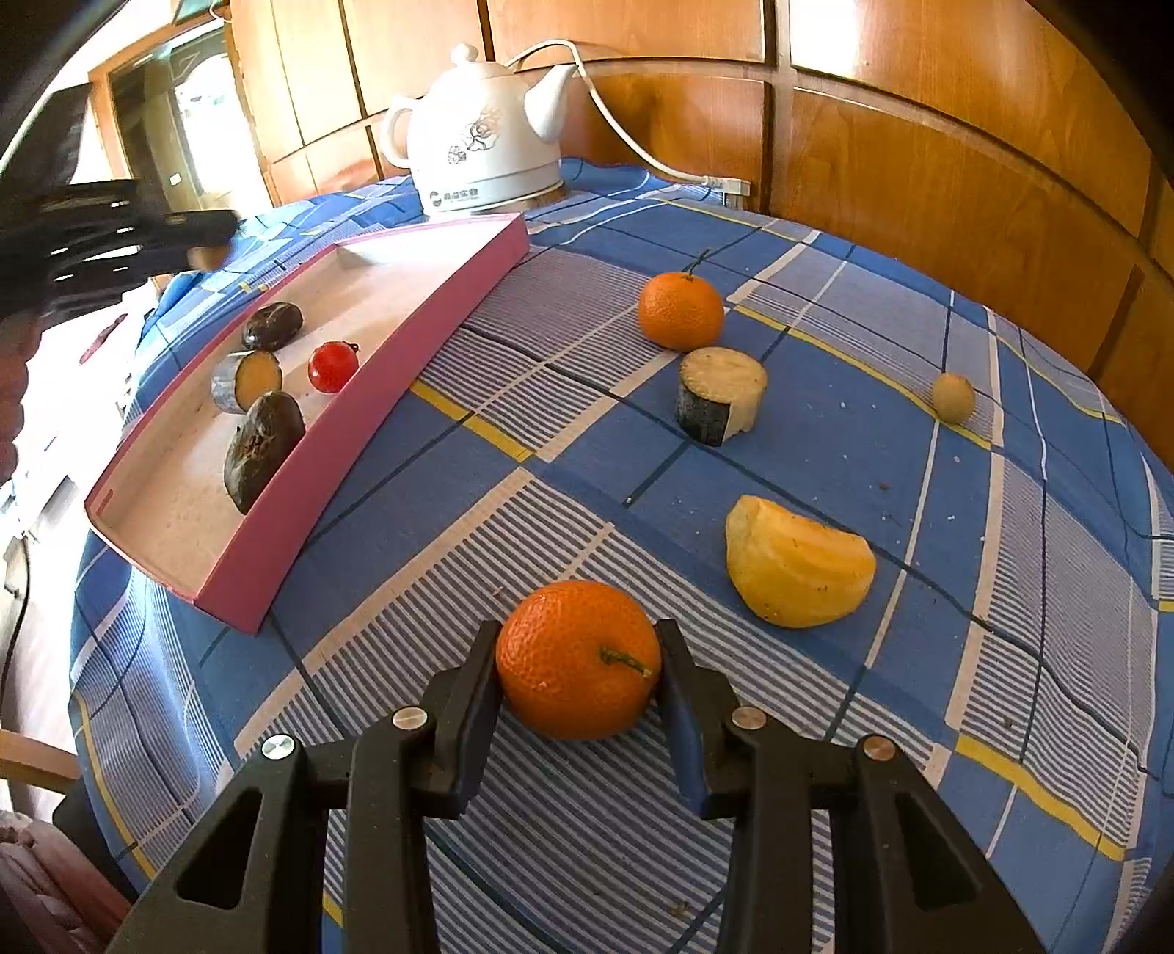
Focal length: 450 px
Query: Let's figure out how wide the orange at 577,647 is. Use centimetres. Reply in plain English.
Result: The breadth of the orange at 577,647 is about 3.7 centimeters.
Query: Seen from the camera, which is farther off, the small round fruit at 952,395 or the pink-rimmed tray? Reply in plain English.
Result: Between the small round fruit at 952,395 and the pink-rimmed tray, the greater distance from the camera belongs to the pink-rimmed tray.
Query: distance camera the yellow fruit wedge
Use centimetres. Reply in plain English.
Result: The z-distance from the camera to the yellow fruit wedge is 10.9 centimeters.
